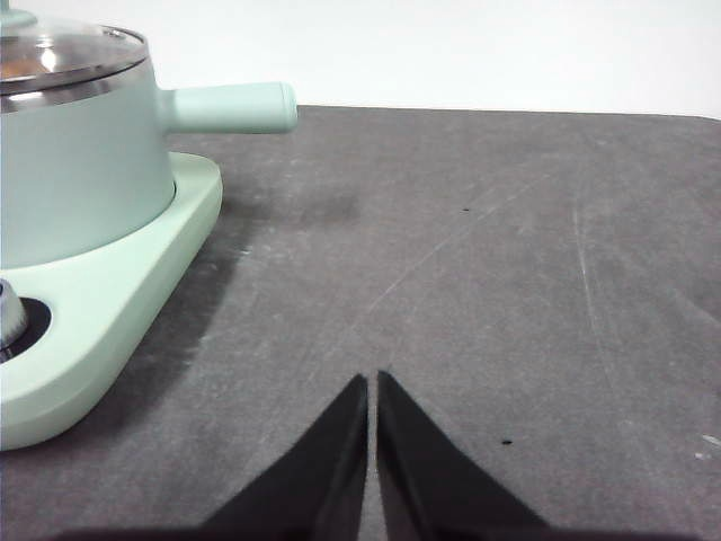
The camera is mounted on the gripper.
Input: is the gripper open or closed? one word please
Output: closed
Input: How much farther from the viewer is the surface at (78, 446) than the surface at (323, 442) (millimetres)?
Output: 155mm
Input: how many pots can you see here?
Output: there's one pot in view.
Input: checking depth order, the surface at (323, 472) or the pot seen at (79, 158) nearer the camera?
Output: the surface at (323, 472)
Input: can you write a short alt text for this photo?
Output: a pale green pot with a glass lid sits on a matching base at the left of a dark gray surface, with dark gripper tips at the bottom.
